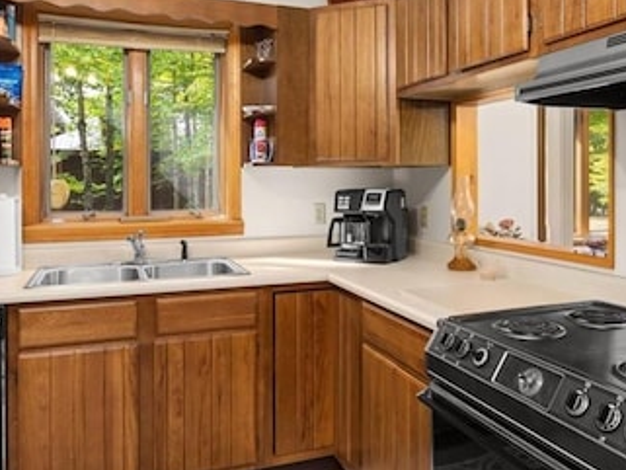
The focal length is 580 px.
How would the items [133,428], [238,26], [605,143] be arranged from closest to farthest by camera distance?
[605,143] → [133,428] → [238,26]

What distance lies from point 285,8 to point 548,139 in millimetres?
1436

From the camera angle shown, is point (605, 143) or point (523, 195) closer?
point (605, 143)

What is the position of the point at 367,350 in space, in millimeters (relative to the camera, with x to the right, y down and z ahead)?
(215, 434, 2276)

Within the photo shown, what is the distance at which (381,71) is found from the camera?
267 centimetres

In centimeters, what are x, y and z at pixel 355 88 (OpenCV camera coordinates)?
(21, -71, 274)

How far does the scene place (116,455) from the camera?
2390 millimetres

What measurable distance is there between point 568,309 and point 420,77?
3.74 ft

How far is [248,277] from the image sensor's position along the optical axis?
252 cm

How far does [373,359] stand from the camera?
7.31 ft

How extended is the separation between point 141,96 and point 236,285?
49.3 inches

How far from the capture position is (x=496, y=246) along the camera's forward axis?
2.51 metres

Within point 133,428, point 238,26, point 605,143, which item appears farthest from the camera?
point 238,26

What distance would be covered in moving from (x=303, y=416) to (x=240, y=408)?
0.28 metres

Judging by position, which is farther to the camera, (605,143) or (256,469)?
(256,469)

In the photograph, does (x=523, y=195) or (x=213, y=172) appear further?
(x=213, y=172)

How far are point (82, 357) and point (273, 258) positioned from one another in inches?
43.0

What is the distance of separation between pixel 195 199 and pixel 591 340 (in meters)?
2.27

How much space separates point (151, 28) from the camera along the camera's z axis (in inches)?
118

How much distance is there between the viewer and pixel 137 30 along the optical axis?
9.73 ft

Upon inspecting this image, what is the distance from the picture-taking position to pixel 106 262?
2.93 m

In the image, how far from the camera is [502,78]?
212cm

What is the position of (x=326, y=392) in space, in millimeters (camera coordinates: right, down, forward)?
(68, 695, 2668)
